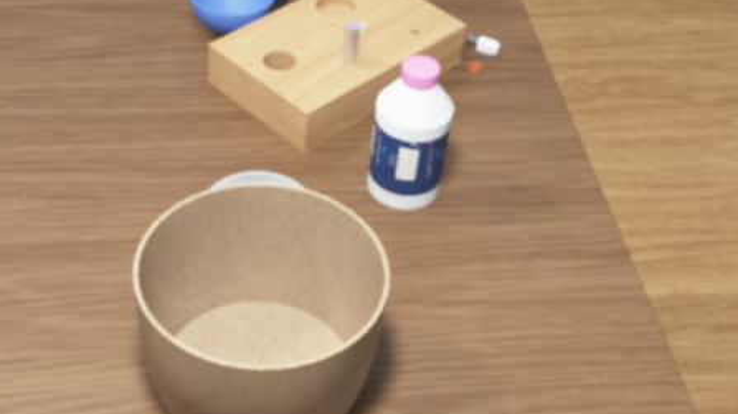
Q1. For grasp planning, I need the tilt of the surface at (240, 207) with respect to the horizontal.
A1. 89 deg

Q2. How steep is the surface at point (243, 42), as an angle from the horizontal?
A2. 0 deg

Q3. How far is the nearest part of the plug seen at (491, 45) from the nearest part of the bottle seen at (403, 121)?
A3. 191 millimeters

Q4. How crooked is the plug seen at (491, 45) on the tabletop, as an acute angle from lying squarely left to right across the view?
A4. 25 deg

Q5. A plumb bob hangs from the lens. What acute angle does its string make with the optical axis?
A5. 47 deg

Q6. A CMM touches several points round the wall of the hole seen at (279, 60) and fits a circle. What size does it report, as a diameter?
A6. 32 millimeters

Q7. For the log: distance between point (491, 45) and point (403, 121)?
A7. 265 millimeters

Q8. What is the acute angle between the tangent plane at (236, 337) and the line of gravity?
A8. 90 deg

